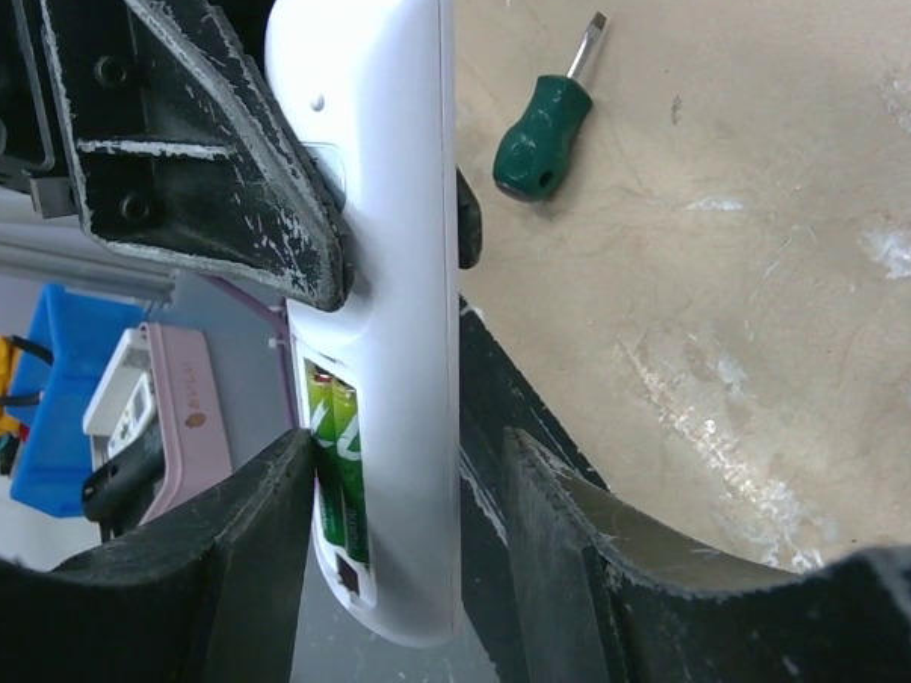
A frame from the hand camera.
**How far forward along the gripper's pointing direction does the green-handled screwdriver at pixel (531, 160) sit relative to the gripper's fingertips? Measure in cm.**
Around 18.9 cm forward.

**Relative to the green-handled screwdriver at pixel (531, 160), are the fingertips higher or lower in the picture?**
In the picture, the fingertips appear lower than the green-handled screwdriver at pixel (531, 160).

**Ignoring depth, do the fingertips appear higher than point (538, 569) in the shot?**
Yes.

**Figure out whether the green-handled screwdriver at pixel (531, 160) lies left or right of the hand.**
Right, that's it.

